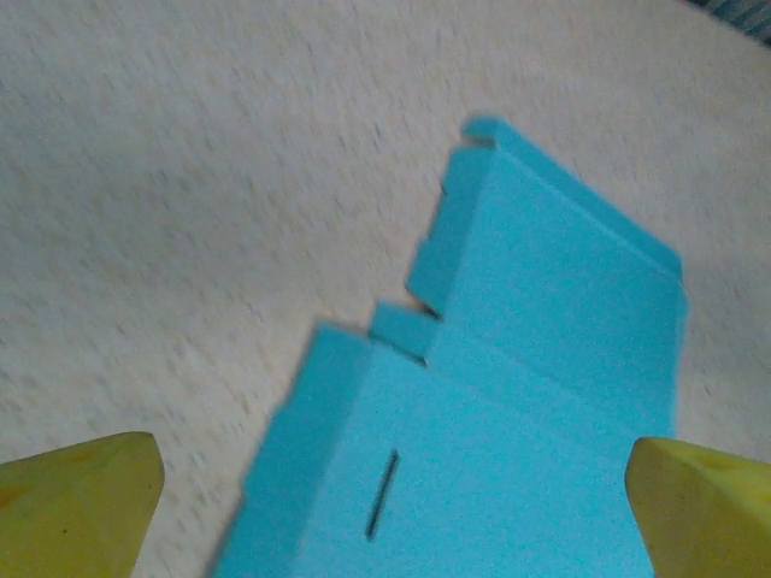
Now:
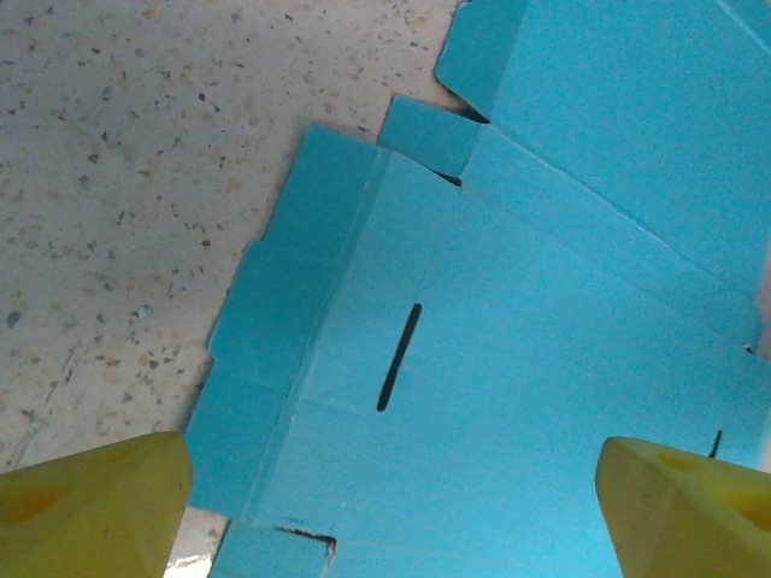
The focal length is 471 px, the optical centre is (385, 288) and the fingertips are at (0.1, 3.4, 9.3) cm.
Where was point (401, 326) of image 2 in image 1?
[384, 469]
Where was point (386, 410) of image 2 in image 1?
[374, 537]
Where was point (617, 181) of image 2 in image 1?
[539, 355]
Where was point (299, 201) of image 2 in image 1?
[312, 378]
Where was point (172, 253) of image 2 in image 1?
[223, 415]
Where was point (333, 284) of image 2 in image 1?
[334, 438]
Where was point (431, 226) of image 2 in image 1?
[405, 394]
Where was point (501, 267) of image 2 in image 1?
[458, 422]
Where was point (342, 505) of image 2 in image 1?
out of view
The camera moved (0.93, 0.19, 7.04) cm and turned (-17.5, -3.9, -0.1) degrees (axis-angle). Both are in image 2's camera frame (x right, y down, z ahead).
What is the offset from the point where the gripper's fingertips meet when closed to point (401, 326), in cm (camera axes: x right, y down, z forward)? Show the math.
In image 1: (384, 469)
Lens distortion: small
Without the rotation = (384, 469) rotated by (17.5, 3.9, 0.1) degrees = (415, 317)
Parallax in x = 415 - 401 = 14 px
Pixels from centre = 415 - 385 = 30 px
Depth = (focal length × move right - pixels from centre × move ahead) / parallax = (471 × 0.93 - 30 × 7.04) / 14 = (438.03 - 211.2) / 14 = 226.83 / 14 = 16.2 cm
Right of the camera = (x - centre x) × depth / focal length = (401 - 385) × 16.2 / 471 = 0.6 cm
Down from the camera = (y - centre y) × depth / focal length = (326 - 288) × 16.2 / 471 = 1.3 cm
From the fingertips = (right, down, depth) - fingertips = (0.6, 1.3, 16.2) - (0.1, 3.4, 9.3) = (0.5, -2.1, 6.9) cm
Is that point where the fingertips would close? no
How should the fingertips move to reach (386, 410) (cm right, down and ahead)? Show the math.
In image 1: (374, 537)
Lens distortion: small, but the shift is too small to rely on once the turn is undone
Depth ≈ 17.0 cm
Right of the camera = (x - centre x) × depth / focal length = (386 - 385) × 17.0 / 471 = 0.0 cm
Down from the camera = (y - centre y) × depth / focal length = (410 - 288) × 17.0 / 471 = 4.4 cm
From the fingertips = (right, down, depth) - fingertips = (0.0, 4.4, 17.0) - (0.1, 3.4, 9.3) = (-0.1, 1.0, 7.7) cm
Is that point where the fingertips would close? no
